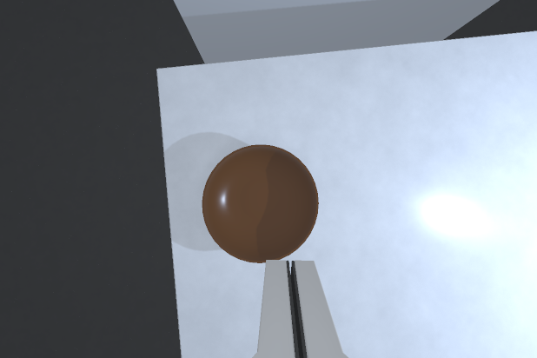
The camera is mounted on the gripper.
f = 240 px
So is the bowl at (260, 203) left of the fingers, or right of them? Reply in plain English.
The side of the gripper that the bowl at (260, 203) is on is the left.

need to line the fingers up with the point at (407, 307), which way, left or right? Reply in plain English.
Aligning the TCP with the point at (407, 307) requires a shift to the right.

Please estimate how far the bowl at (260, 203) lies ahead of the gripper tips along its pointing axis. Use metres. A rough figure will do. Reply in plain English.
The axial distance from the jaws to the bowl at (260, 203) is 0.27 metres.

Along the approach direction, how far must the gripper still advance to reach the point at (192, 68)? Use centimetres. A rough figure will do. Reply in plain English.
Along the tool axis, the point at (192, 68) sits beyond the tool tip by 37 centimetres.

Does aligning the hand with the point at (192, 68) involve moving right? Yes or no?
No

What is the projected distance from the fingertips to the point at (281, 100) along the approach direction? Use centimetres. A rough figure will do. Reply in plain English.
The approach-axis offset between the TCP and the point at (281, 100) is 35 centimetres.

